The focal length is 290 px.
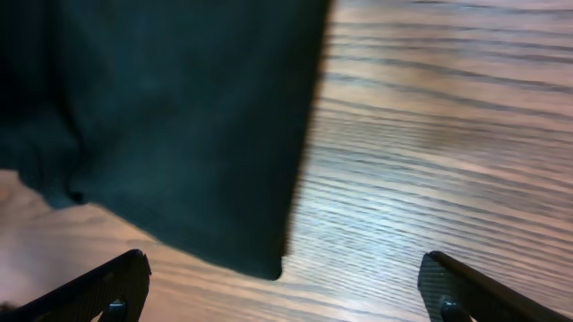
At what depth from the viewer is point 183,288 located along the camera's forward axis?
22.6 cm

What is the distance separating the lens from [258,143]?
152 millimetres

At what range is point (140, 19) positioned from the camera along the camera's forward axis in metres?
0.149

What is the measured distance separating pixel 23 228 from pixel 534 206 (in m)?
0.401

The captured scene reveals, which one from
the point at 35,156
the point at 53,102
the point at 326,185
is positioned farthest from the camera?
the point at 35,156

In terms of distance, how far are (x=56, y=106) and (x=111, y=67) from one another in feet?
0.222

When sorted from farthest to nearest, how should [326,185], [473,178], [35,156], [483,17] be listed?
[35,156]
[326,185]
[473,178]
[483,17]

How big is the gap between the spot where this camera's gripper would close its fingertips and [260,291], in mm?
116

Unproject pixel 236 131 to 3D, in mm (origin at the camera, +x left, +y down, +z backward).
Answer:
(25, -15, -154)

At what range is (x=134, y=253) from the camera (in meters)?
0.088

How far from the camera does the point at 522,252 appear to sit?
0.414ft

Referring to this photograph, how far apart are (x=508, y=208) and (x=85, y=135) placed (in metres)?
0.248

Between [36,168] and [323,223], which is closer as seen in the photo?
[323,223]

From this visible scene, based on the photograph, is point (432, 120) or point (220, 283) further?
point (220, 283)

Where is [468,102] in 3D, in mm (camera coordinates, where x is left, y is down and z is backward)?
(-72, -22, -113)

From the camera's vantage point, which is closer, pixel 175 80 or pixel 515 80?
pixel 515 80

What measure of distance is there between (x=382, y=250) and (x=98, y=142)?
0.634ft

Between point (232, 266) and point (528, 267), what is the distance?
6.31 inches

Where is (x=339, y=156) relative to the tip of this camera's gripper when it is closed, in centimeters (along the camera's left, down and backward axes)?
(-2.7, -3.6, -4.5)

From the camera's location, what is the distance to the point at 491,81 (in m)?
0.108

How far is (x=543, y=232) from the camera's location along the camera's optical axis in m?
0.120

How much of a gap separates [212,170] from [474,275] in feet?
0.441

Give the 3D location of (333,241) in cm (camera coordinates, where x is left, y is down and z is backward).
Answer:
(-2.7, 4.5, -16.0)

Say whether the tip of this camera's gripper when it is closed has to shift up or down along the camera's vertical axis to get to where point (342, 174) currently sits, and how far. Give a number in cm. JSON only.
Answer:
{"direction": "up", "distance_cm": 2.7}

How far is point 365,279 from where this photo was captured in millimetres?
161

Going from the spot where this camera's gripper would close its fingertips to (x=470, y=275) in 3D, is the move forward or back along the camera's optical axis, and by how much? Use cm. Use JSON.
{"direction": "back", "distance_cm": 2.2}

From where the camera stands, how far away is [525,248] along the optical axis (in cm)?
12.5
